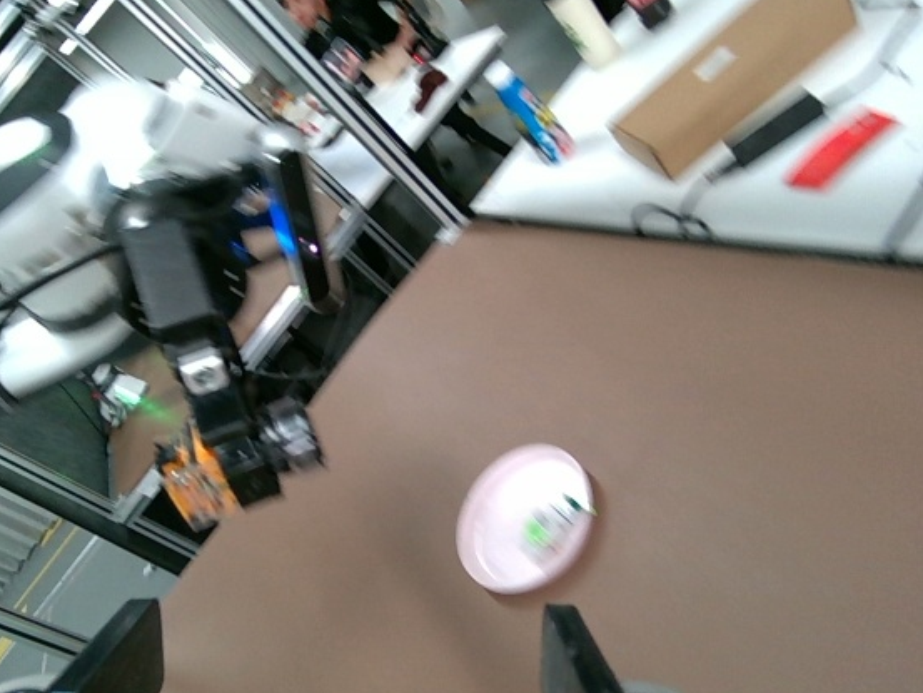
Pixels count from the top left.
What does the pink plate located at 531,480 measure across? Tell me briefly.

The pink plate located at 531,480 has a width of 7.0 inches.

